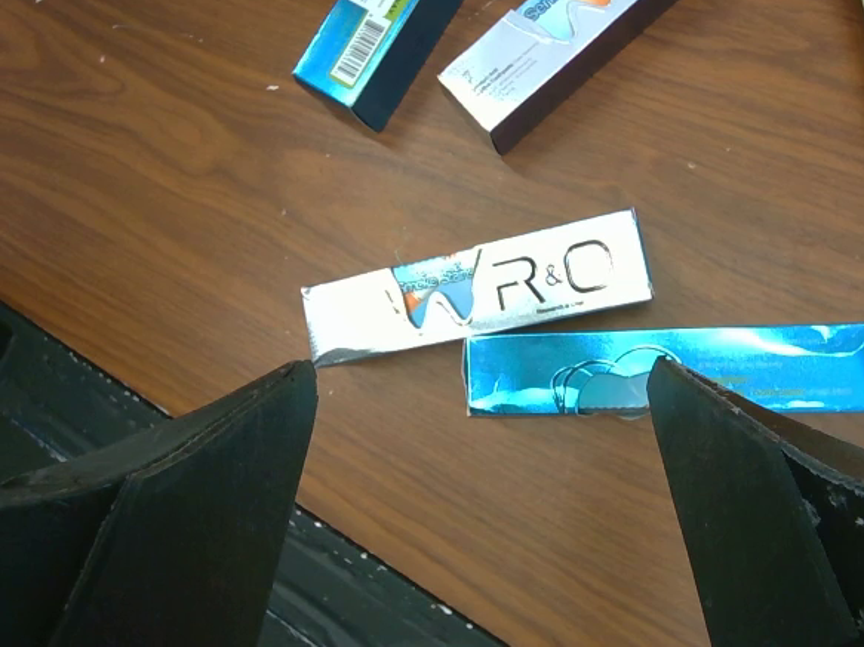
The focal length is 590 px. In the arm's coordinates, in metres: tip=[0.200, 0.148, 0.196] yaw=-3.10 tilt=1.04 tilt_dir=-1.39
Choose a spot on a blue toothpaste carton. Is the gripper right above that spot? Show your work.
Blue toothpaste carton: at (366, 54)
Going straight down, the gripper lands at: (550, 377)
Gap right in the picture ≈ -0.102 m
Gap up in the picture ≈ 0.184 m
Picture right, in the arm's axes = (cos(yaw), sin(yaw)) = (cos(-3.10), sin(-3.10)) = (-0.999, -0.042)
Picture up, in the arm's axes = (-sin(yaw), cos(yaw)) = (0.042, -0.999)
Move = gap right × picture right + gap up × picture up = -0.102 × (-0.999, -0.042) + 0.184 × (0.042, -0.999) = (0.110, -0.180) m
New position = tip + move = (0.200, 0.148) + (0.110, -0.180) = (0.310, -0.032) m
Length of the move = √(0.110² + (-0.180)²) = 0.211 m
Lined up (within 0.02 m)? 0.211 ≥ 0.02, so no
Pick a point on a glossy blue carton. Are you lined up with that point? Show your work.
Glossy blue carton: at (792, 369)
Going straight down, the gripper lands at: (550, 377)
Gap right in the picture ≈ 0.107 m
Gap up in the picture ≈ 0.003 m
Picture right, in the arm's axes = (cos(yaw), sin(yaw)) = (cos(-3.10), sin(-3.10)) = (-0.999, -0.042)
Picture up, in the arm's axes = (-sin(yaw), cos(yaw)) = (0.042, -0.999)
Move = gap right × picture right + gap up × picture up = 0.107 × (-0.999, -0.042) + 0.003 × (0.042, -0.999) = (-0.107, -0.007) m
New position = tip + move = (0.200, 0.148) + (-0.107, -0.007) = (0.093, 0.141) m
Length of the move = √((-0.107)² + (-0.007)²) = 0.107 m
Lined up (within 0.02 m)? 0.107 ≥ 0.02, so no
